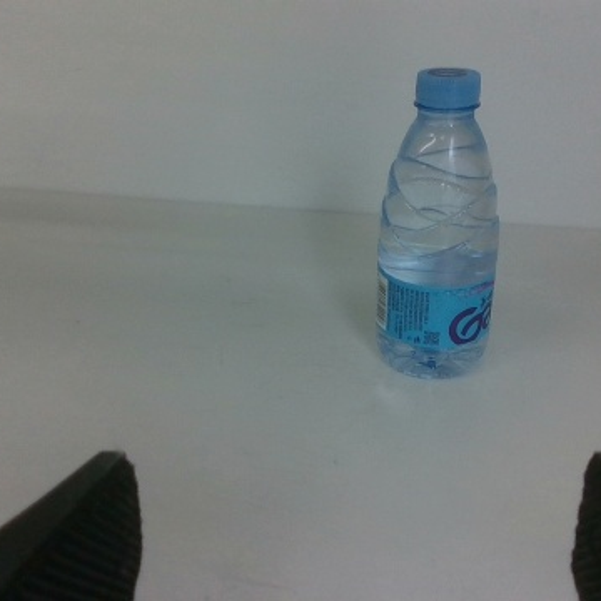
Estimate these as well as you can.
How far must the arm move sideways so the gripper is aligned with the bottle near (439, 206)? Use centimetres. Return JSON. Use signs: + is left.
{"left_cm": -5.1}
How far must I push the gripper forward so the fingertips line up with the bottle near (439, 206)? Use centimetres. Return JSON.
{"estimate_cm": 27.1}
